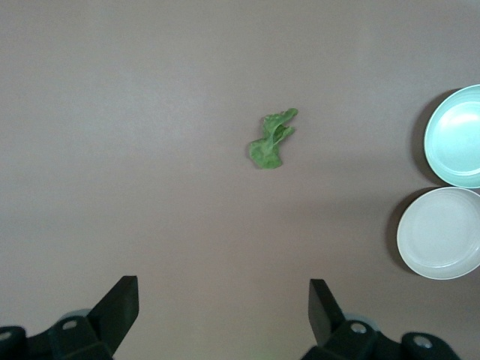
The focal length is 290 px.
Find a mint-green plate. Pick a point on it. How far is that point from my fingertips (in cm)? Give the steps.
Where the fingertips would meet: pixel (224, 293), depth ~ 16.4 cm
Mint-green plate: pixel (452, 134), depth ~ 57.0 cm
Ahead = object depth - fingertip depth = 57.0 - 16.4 = 40.6 cm
Right of the fingertips ~ 42.6 cm
Down from the fingertips ~ -15.8 cm
Distance = sqrt(ahead**2 + right**2 + down**2) = sqrt(40.6**2 + 42.6**2 + (-15.8)**2) = 60.9 cm
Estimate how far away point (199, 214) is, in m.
0.621
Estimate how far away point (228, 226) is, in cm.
62.3
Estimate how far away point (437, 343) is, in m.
0.097
